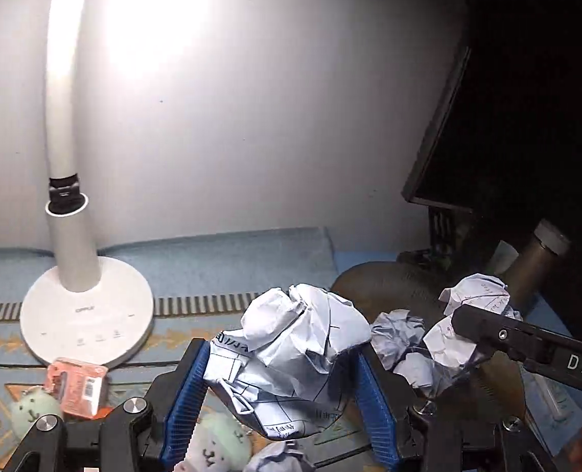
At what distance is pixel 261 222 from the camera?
42.5 centimetres

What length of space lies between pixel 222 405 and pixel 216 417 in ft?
0.155

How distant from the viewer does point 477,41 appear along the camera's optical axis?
23.3 centimetres

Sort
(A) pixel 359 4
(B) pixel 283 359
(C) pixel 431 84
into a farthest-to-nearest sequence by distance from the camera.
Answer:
(C) pixel 431 84 > (A) pixel 359 4 > (B) pixel 283 359

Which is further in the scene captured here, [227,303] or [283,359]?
[227,303]

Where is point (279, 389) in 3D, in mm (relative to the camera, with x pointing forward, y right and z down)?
(98, -4, 52)

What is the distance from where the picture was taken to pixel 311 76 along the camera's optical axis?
12.80 inches

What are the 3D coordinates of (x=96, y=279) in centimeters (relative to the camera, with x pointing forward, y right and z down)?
(30.0, -21.7, 4.5)

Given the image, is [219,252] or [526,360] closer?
[526,360]

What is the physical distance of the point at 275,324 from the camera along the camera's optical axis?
0.328 feet

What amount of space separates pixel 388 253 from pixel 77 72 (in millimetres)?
539

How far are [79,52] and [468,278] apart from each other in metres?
0.392

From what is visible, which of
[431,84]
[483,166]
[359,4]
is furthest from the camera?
[431,84]

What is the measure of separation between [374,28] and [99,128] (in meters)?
0.330

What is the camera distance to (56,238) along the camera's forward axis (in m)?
0.244

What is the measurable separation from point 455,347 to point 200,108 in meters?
0.317

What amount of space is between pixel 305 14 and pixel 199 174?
22.2cm

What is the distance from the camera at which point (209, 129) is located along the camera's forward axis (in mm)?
325

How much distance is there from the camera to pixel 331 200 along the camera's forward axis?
443mm

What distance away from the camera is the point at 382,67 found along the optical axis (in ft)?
1.119

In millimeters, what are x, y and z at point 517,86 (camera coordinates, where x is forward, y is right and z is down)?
(265, 265, -182)

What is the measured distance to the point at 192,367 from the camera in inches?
3.52
